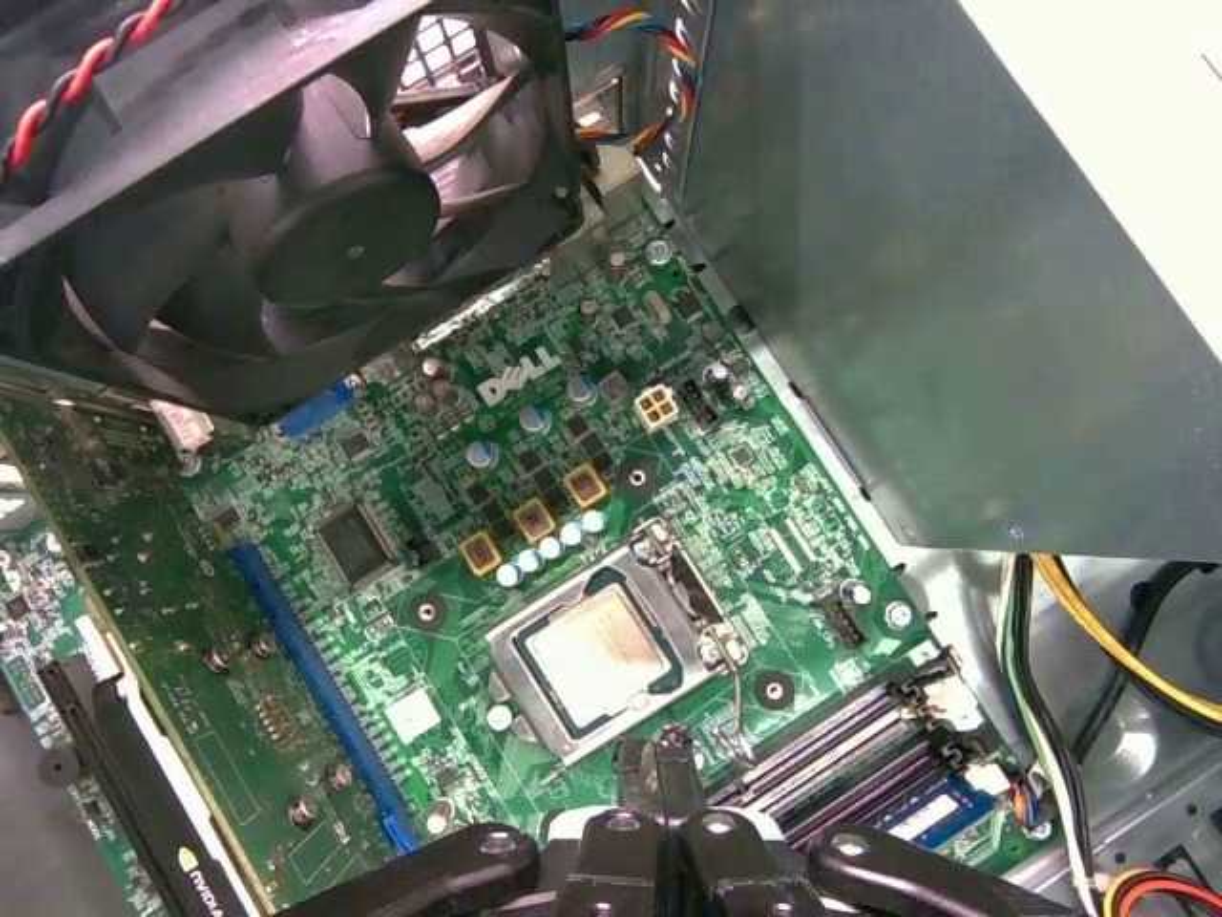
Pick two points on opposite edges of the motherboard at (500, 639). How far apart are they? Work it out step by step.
Actual size ≈ 18.7 cm
Edge pixels: (172, 740), (862, 528)
Apparent size = sqrt((862 - 172)^2 + (740 - 528)^2) = 722 px
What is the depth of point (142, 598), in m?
0.170
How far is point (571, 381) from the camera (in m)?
0.227
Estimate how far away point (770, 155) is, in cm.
16.5
